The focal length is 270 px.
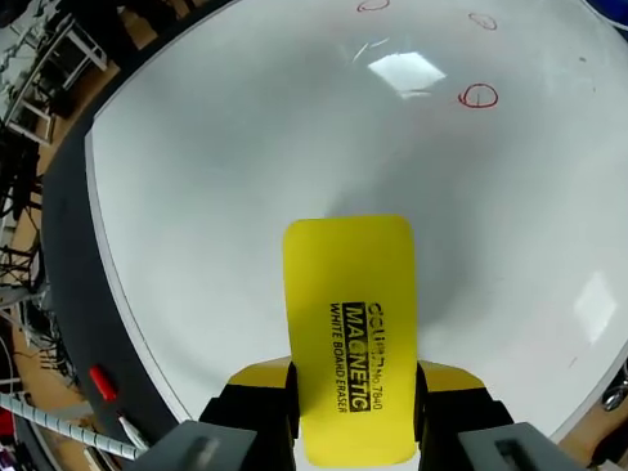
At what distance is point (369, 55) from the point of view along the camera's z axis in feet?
0.62

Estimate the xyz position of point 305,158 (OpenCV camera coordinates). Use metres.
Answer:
(-0.007, -0.052, 0.179)

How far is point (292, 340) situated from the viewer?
0.294 ft

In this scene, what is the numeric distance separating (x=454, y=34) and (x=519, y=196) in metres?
0.17

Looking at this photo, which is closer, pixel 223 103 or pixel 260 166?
pixel 260 166

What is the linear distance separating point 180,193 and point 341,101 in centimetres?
14.2

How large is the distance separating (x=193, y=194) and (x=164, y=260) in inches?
2.18

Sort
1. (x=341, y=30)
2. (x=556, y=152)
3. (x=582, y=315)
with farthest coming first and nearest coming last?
(x=341, y=30), (x=556, y=152), (x=582, y=315)

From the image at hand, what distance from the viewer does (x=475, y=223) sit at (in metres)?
0.15

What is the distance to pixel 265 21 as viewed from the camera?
0.22 meters

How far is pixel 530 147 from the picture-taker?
0.489 ft

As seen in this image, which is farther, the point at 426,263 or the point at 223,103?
the point at 223,103

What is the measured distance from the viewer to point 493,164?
0.15 m

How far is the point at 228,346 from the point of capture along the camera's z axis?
0.548 feet

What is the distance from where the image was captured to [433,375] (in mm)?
78

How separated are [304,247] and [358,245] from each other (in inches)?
0.74

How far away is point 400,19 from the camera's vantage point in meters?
0.19

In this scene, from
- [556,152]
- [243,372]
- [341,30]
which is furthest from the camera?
[341,30]

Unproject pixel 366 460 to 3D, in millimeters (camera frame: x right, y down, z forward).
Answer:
(16, 87, 78)

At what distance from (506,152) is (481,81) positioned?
0.07 m

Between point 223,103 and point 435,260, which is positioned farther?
point 223,103

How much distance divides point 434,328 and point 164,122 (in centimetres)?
28.5

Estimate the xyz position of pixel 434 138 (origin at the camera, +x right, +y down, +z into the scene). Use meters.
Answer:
(0.080, -0.068, 0.165)
